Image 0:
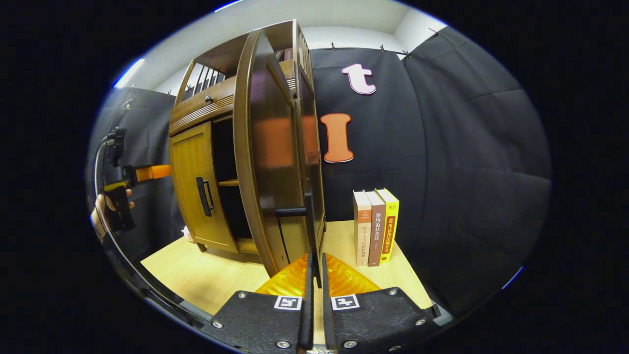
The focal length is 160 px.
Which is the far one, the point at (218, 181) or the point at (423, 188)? point at (423, 188)
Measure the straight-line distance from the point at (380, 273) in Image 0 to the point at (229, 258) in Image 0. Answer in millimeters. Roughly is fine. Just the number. 643
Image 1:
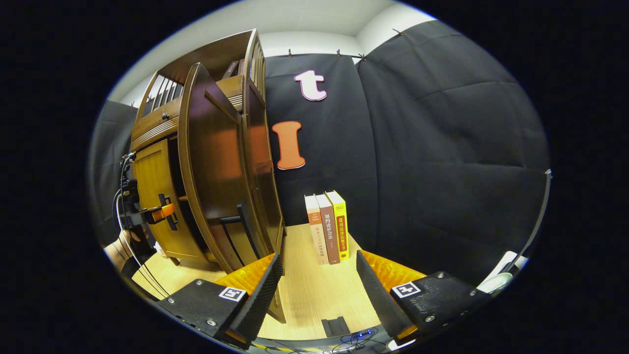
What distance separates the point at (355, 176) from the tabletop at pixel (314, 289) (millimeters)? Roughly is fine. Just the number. 810
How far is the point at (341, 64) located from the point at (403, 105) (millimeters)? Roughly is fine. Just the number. 667
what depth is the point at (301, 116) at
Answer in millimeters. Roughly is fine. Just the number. 922
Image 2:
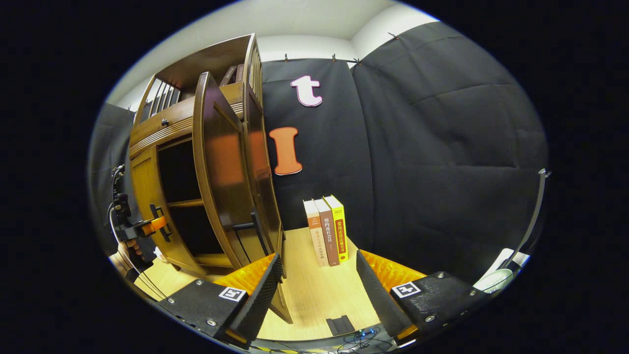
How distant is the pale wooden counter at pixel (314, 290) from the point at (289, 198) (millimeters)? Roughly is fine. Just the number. 671
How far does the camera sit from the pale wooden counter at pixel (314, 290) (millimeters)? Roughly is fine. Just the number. 415
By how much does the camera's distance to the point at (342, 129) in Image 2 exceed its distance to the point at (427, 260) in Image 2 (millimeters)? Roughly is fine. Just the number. 389
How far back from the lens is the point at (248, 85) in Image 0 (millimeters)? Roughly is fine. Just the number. 86
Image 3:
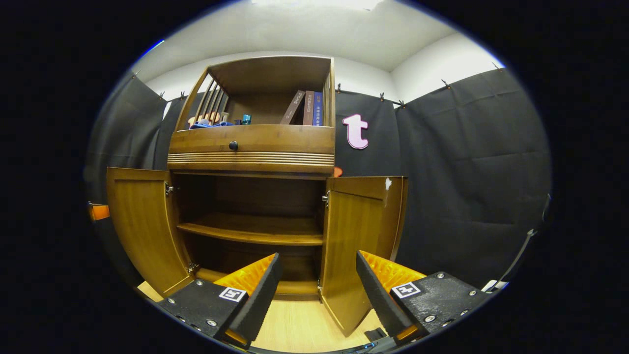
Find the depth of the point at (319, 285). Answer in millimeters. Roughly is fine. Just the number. 497
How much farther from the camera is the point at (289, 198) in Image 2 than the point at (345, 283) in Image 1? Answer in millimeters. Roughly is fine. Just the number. 582
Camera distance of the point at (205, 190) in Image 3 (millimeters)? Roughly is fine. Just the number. 650
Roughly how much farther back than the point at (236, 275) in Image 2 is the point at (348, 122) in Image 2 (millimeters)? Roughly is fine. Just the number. 926
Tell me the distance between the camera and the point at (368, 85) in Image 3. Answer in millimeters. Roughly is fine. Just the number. 1701
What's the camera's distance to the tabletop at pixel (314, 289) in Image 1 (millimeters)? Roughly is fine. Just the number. 400
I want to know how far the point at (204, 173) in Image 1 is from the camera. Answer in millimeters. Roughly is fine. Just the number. 142
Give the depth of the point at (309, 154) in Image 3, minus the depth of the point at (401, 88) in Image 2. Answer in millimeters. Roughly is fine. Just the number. -256
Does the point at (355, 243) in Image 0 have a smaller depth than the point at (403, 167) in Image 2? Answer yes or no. Yes.
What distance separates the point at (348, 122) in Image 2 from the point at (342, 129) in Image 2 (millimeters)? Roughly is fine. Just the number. 80
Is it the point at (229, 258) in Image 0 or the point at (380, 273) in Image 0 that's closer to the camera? point at (380, 273) in Image 0
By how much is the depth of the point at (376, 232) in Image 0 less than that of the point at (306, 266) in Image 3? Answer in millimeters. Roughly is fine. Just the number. 287
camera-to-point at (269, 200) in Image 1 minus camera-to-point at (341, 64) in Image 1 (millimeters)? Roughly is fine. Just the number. -321
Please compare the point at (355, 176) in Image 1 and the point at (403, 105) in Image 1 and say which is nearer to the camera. point at (403, 105) in Image 1
